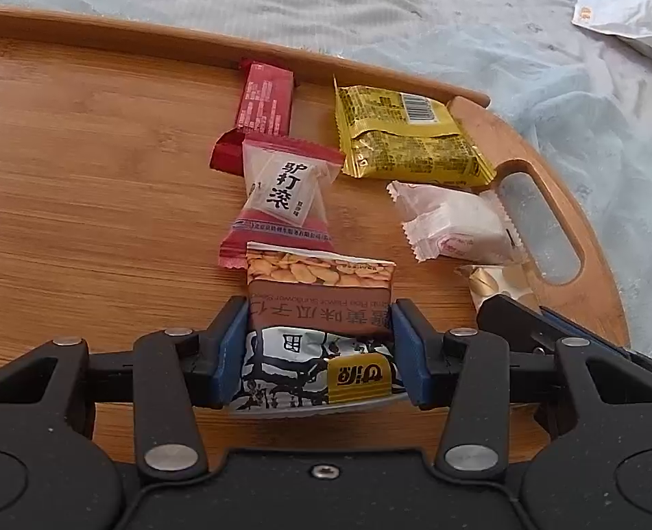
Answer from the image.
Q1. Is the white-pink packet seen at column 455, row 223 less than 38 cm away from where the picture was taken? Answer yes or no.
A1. yes

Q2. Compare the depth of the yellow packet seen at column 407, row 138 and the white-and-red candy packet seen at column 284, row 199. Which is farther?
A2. the yellow packet

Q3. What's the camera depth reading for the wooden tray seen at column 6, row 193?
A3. 17.7 cm

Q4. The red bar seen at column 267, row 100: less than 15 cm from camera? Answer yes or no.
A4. no

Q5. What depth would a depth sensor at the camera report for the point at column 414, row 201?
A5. 23.2 cm

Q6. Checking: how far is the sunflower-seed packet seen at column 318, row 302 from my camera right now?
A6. 15.0 cm

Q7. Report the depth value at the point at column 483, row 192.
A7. 25.8 cm

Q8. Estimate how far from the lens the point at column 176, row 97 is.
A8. 24.9 cm

